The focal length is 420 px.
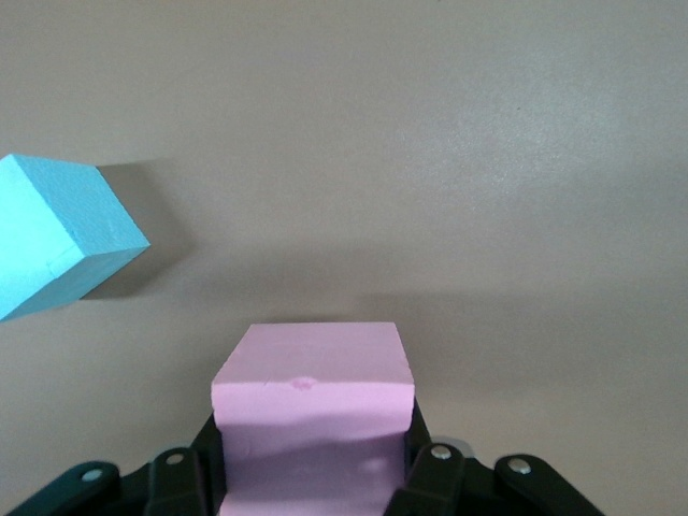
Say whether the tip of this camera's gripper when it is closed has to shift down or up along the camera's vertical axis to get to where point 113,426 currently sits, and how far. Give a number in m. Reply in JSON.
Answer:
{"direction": "down", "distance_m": 0.049}

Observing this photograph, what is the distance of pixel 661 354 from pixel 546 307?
0.072 metres

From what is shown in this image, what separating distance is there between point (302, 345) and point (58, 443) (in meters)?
0.227

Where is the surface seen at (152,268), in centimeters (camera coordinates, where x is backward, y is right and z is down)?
(-25.3, -11.9, 0.5)

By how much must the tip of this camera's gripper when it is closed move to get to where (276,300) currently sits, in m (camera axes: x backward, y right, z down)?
(-0.087, -0.031, -0.035)

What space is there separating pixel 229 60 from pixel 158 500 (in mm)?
222

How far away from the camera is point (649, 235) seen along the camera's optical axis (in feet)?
0.760

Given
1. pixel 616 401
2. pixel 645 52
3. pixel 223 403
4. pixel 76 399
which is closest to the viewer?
pixel 223 403

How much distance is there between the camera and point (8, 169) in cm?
19.0

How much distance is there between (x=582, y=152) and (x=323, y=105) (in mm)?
146

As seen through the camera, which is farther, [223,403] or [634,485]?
[634,485]

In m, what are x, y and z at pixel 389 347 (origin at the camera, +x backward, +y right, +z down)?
(-0.154, 0.016, 0.032)

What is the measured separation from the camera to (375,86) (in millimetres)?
232

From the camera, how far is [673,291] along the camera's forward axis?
23.5 cm

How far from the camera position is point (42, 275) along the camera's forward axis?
19.6cm

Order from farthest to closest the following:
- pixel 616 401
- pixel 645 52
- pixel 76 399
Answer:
pixel 76 399
pixel 616 401
pixel 645 52

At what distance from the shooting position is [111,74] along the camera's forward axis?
0.241 metres

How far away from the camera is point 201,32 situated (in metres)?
0.235

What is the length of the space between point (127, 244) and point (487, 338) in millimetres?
212

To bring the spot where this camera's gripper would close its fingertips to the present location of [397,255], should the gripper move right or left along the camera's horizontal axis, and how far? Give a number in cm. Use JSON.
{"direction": "right", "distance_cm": 4.0}

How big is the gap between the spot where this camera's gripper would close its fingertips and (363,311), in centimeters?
9.1

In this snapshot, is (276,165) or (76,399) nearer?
(276,165)

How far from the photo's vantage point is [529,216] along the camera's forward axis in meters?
0.235

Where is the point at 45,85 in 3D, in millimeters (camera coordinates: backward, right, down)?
(-244, -178, -103)

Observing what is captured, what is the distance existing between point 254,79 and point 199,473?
20.4 centimetres

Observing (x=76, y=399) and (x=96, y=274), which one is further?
(x=76, y=399)

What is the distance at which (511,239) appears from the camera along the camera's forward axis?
0.777 ft
